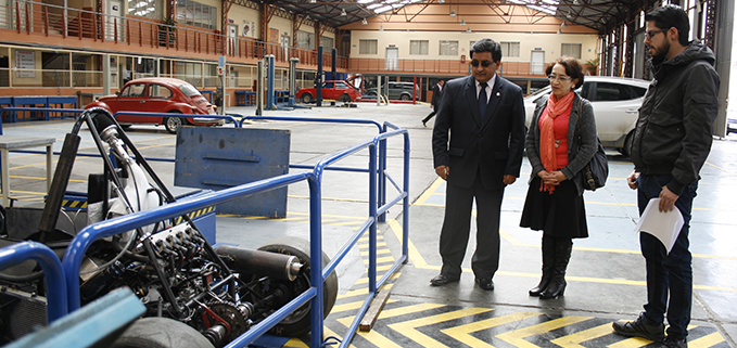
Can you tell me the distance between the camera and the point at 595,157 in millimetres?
4105

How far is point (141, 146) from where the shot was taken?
13195 millimetres

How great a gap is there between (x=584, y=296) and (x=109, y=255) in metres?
3.36

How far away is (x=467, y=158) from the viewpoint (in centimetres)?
430

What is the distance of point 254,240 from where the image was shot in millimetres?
5789

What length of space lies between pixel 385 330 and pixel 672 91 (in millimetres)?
2255

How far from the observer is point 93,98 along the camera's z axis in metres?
21.1

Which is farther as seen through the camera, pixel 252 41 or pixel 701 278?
pixel 252 41

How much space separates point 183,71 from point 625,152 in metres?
23.7

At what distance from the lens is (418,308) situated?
160 inches

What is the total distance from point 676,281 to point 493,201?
1373 millimetres

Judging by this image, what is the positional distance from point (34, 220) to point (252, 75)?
34.1 m

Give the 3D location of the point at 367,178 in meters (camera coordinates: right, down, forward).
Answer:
(-0.02, 0.07, 9.67)

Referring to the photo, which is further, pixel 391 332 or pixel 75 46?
pixel 75 46

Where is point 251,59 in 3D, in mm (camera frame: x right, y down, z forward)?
(-7380, -7243, 35812)

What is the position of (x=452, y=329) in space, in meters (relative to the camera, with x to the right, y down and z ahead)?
(0.55, 1.02, 3.73)

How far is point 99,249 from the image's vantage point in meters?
2.73

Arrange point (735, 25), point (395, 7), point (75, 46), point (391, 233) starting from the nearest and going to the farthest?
1. point (391, 233)
2. point (735, 25)
3. point (75, 46)
4. point (395, 7)

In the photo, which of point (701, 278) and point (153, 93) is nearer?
point (701, 278)

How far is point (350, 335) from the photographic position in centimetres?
341

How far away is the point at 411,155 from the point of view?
43.0 feet

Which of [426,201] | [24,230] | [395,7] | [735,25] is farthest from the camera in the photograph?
[395,7]

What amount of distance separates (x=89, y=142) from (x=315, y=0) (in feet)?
86.8
